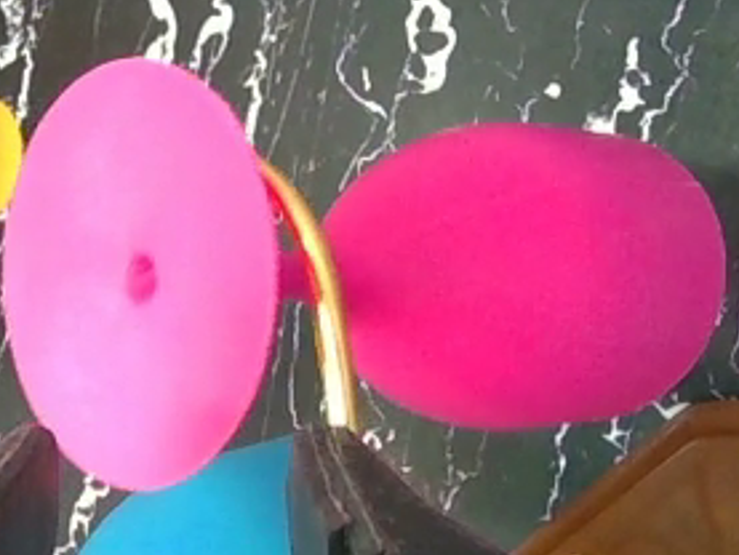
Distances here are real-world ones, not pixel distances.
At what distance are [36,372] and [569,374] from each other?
0.125m

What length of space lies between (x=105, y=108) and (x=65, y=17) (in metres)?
0.453

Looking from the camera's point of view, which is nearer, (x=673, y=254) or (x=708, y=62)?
(x=673, y=254)

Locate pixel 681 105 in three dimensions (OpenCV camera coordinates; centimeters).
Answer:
(11.0, -6.1, 39.5)

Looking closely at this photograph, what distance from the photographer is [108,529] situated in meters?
0.296

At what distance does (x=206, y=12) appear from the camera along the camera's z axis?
53.3 centimetres

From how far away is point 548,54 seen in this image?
42.6 cm

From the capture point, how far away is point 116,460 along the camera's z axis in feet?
0.595

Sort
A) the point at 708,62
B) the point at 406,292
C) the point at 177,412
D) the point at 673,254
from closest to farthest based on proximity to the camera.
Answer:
the point at 177,412, the point at 406,292, the point at 673,254, the point at 708,62

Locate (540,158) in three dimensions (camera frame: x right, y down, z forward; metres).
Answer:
(0.038, -0.027, 0.249)

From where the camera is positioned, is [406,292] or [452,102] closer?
[406,292]

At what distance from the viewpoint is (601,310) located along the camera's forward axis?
0.248 m

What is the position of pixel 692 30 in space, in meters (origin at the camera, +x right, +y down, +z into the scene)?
(0.113, -0.087, 0.393)

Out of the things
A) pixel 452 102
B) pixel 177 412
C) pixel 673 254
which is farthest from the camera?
pixel 452 102

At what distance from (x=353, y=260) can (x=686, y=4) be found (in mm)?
217

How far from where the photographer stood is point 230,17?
524 millimetres

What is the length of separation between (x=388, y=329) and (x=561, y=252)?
0.137 ft

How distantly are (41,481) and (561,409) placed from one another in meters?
0.159

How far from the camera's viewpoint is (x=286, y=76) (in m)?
0.503

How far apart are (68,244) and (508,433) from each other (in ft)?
0.897

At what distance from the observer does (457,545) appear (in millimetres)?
96

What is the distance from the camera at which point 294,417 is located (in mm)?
499

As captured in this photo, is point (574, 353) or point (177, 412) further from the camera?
point (574, 353)
